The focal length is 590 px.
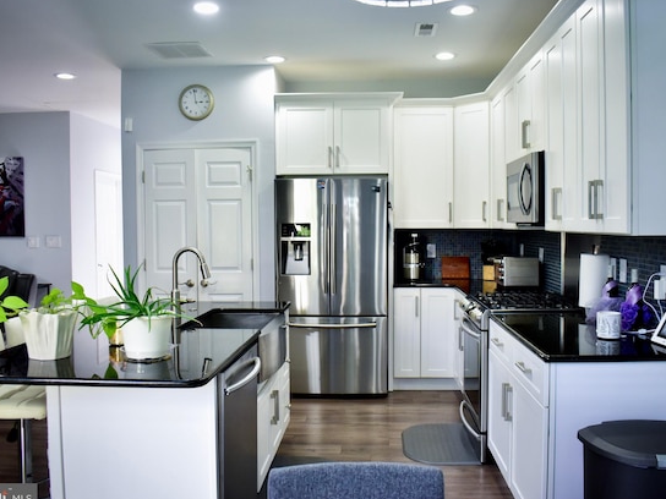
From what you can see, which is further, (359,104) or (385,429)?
(359,104)

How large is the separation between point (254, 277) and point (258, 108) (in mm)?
1341

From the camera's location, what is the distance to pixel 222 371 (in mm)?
1926

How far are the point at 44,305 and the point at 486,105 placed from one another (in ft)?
11.9

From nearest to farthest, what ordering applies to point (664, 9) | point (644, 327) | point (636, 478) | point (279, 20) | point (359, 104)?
point (636, 478), point (664, 9), point (644, 327), point (279, 20), point (359, 104)

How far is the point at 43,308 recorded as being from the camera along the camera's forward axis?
2.03 metres

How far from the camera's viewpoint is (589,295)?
3.05 meters

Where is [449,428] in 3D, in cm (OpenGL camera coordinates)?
(76, -117, -383)

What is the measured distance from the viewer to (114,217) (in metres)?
7.43

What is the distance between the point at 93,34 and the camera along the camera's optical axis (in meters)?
3.92

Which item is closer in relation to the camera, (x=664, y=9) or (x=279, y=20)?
(x=664, y=9)

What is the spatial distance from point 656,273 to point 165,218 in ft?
11.8

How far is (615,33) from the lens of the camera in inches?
86.8

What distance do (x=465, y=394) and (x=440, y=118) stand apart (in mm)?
2249

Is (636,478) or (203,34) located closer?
(636,478)

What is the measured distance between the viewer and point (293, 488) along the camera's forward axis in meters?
1.12

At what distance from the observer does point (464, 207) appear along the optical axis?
475 centimetres

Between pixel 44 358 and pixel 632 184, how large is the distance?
215 cm

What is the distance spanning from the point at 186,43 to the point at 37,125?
321 centimetres

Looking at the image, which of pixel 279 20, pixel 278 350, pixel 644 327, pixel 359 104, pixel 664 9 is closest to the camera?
pixel 664 9

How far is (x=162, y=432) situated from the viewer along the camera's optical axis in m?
1.88

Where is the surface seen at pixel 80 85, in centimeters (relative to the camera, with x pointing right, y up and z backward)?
(-224, 146, -528)

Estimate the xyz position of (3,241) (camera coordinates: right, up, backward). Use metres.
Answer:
(-3.62, 0.09, -6.55)
